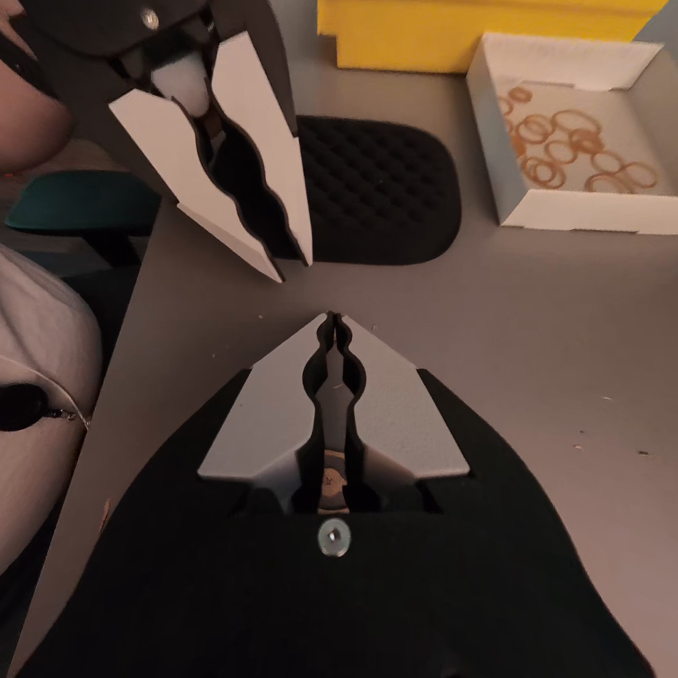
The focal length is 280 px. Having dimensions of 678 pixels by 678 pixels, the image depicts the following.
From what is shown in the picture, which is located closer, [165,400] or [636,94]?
[165,400]

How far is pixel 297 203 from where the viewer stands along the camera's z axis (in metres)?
0.15

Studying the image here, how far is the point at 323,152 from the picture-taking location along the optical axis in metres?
0.21

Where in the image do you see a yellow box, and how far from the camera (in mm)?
(440, 33), 254 mm

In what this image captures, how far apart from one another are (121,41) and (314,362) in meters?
0.14

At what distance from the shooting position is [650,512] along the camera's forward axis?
155 millimetres

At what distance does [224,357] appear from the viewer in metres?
0.17

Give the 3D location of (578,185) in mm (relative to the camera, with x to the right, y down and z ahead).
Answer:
(202, -129, 240)

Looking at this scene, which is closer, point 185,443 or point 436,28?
point 185,443

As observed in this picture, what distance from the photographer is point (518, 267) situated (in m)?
0.21

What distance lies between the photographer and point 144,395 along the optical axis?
0.539 ft

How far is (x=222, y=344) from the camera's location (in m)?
0.18

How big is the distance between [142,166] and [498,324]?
0.711 ft

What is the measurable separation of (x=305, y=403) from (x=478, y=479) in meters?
0.05

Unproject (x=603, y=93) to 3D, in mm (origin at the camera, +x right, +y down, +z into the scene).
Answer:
(267, -248, 287)

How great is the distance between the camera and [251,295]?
7.50 inches

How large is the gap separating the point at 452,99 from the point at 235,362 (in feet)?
1.03

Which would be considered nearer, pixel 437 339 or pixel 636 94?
pixel 437 339
